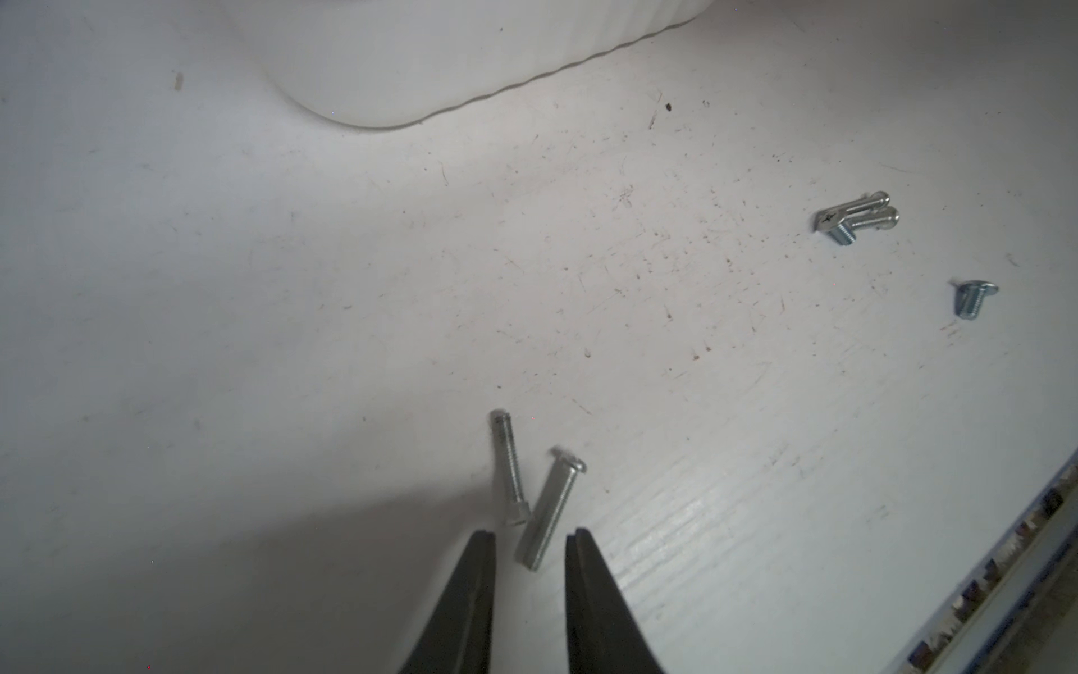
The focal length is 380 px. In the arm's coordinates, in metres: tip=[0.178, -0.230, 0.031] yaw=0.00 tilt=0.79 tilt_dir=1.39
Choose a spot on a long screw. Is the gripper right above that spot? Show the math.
Long screw: at (518, 511)
Spot straight below the gripper: (518, 526)
Offset right in the picture ~ 0.000 m
Offset up in the picture ~ 0.005 m
Picture right, in the arm's axes = (cos(yaw), sin(yaw)) = (cos(0.00), sin(0.00)) = (1.000, 0.000)
Picture up, in the arm's axes = (-sin(yaw), cos(yaw)) = (0.000, 1.000)
Move = offset right * picture right + offset up * picture up = 0.000 * (1.000, 0.000) + 0.005 * (0.000, 1.000) = (0.000, 0.005) m
Goal = tip + move = (0.178, -0.230) + (0.000, 0.005) = (0.178, -0.225) m
Distance to move = sqrt(0.000**2 + 0.005**2) = 0.005 m
Lined up (within 0.02 m)? 0.005 < 0.02, so yes
